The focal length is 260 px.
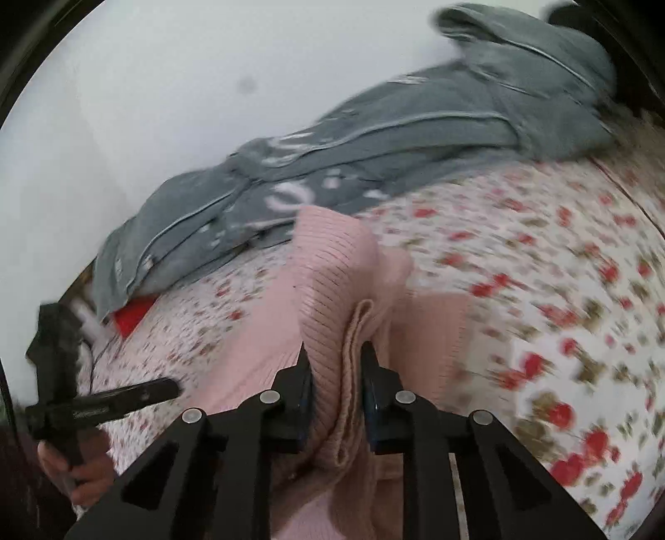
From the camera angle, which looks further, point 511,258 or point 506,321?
point 511,258

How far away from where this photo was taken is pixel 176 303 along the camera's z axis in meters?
0.63

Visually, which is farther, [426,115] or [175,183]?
[175,183]

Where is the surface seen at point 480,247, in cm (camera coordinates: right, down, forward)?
(14.8, -3.7, 23.7)

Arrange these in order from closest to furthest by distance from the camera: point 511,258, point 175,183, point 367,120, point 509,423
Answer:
point 509,423, point 511,258, point 367,120, point 175,183

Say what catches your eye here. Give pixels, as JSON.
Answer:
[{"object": "pink knit garment", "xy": [333, 291]}]

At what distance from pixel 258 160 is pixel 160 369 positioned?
487 millimetres

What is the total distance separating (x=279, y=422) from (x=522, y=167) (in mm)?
476

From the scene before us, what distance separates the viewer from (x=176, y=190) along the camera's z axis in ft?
2.04

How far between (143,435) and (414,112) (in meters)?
0.68

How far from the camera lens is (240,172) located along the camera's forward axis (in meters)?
0.55

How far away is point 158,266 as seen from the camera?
2.133 feet

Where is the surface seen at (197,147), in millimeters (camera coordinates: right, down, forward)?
(-527, -508, 756)

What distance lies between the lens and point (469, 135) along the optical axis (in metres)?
0.34

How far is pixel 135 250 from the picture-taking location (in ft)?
2.09

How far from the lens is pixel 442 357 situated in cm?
15.0

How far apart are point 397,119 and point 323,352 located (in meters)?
0.42

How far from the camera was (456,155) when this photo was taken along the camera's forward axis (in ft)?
1.24
